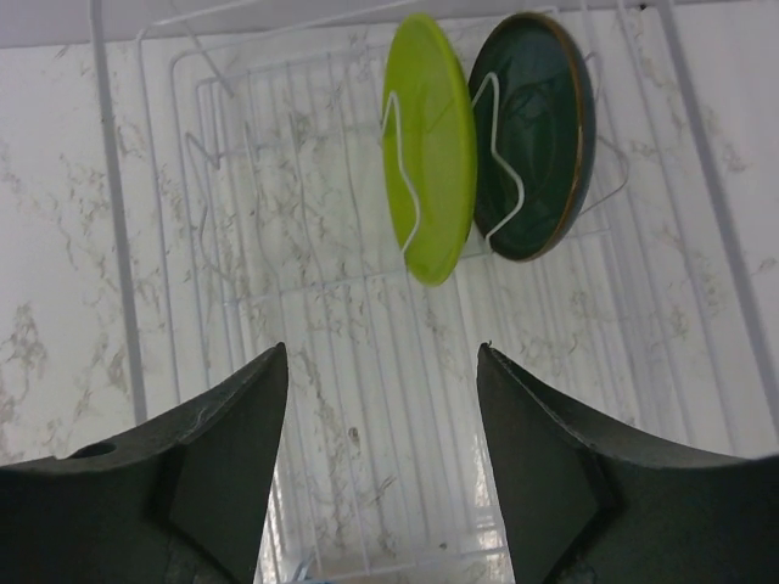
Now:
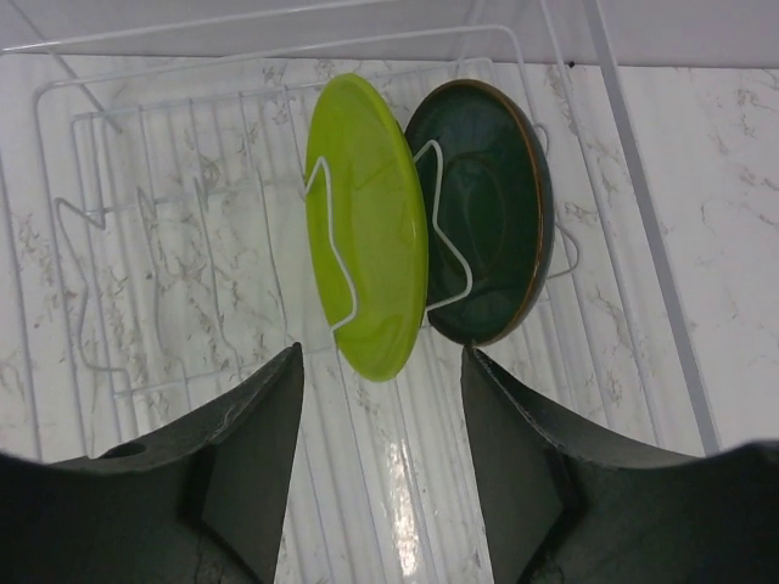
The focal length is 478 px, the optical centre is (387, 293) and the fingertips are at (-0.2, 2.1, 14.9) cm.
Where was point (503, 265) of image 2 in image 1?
[553, 186]
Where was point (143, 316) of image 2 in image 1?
[247, 246]
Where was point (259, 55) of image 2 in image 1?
[346, 18]
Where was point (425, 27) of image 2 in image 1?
out of view
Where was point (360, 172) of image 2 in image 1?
[429, 109]
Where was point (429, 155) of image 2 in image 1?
[489, 87]
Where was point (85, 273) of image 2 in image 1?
[204, 210]
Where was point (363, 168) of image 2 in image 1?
[430, 106]
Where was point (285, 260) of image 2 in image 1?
[363, 199]
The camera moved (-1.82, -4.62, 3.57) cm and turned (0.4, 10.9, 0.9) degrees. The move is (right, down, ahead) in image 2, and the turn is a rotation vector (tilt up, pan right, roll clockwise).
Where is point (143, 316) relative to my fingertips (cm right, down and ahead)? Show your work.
Same point in image 1: (247, 246)
Lens distortion: small
With the camera's turn undone = (247, 246) rotated by (-0.4, -10.9, -0.9) degrees = (140, 249)
Disparity in y = 249 - 316 = -67 px
Pixels from centre = 249 - 293 = -44 px
Depth = (focal length · move down - pixels from centre · move ahead) / disparity = (478 · (-4.62) - (-44) · 3.57) / (-67) = (-2208.36 - (-157.08)) / (-67) = -2051.28 / (-67) = 30.6 cm
Right of the camera ≈ -15.8 cm
Down from the camera ≈ 1.5 cm
Offset = (right, down, depth) - fingertips = (-15.8, 1.5, 30.6) - (-0.2, 2.1, 14.9) = (-15.6, -0.6, 15.7) cm
Is that point where the fingertips would close? no
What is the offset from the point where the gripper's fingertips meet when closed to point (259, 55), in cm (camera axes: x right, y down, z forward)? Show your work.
Same point in image 1: (346, 18)
Lens distortion: small
With the camera's turn undone = (346, 18) rotated by (-0.4, -10.9, -0.9) degrees = (248, 14)
Disparity in y = 14 - 55 = -41 px
Pixels from centre = 14 - 293 = -279 px
Depth = (focal length · move down - pixels from centre · move ahead) / disparity = (478 · (-4.62) - (-279) · 3.57) / (-41) = (-2208.36 - (-996.03)) / (-41) = -1212.33 / (-41) = 29.6 cm
Right of the camera ≈ -8.0 cm
Down from the camera ≈ -14.9 cm
Offset = (right, down, depth) - fingertips = (-8.0, -14.9, 29.6) - (-0.2, 2.1, 14.9) = (-7.8, -17.0, 14.7) cm
Is that point where the fingertips would close? no
